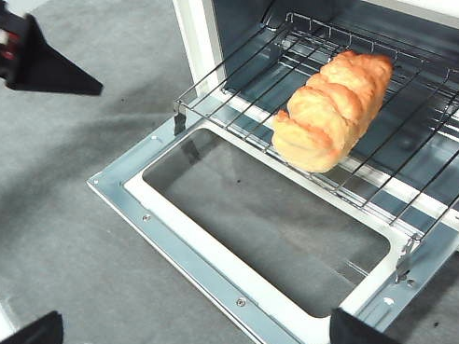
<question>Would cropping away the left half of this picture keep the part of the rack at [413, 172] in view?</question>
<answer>yes</answer>
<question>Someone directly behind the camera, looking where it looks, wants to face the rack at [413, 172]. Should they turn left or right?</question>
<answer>right</answer>
